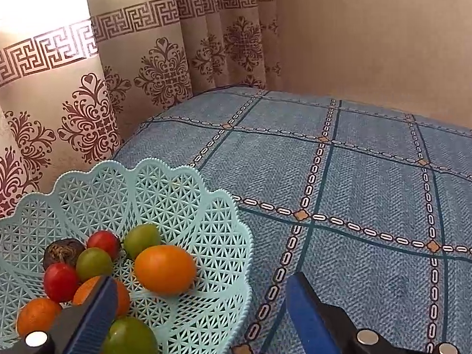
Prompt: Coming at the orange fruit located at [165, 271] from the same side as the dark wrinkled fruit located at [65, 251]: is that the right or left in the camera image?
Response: left

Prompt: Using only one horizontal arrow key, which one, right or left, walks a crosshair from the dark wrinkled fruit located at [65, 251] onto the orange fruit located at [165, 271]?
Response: right

